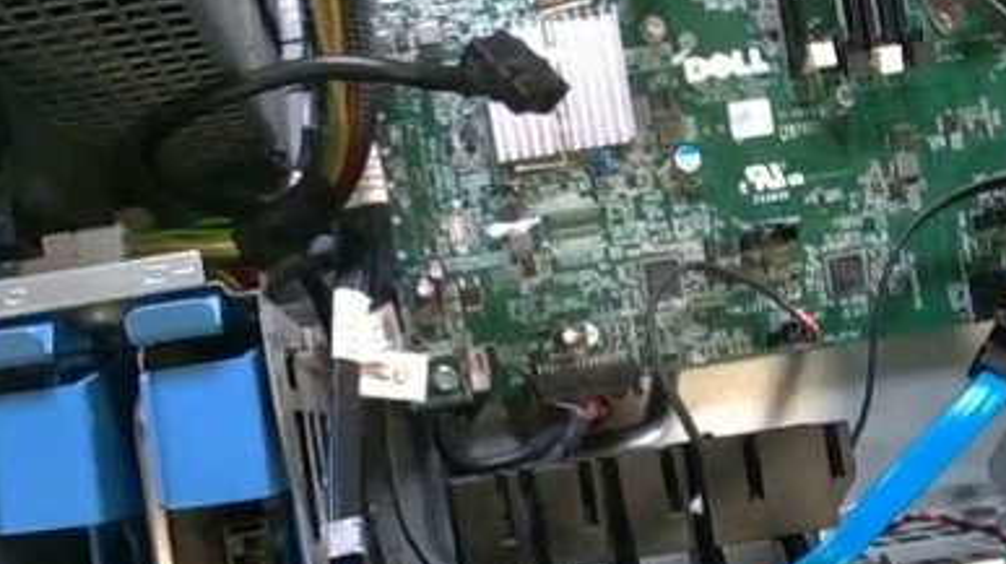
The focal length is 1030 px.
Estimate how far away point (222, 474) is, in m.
0.19
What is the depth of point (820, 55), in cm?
30.5
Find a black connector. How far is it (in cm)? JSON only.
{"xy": [500, 66], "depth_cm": 25.3}
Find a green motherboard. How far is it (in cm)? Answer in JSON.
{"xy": [765, 167], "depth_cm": 32.5}
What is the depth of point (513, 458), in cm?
31.3
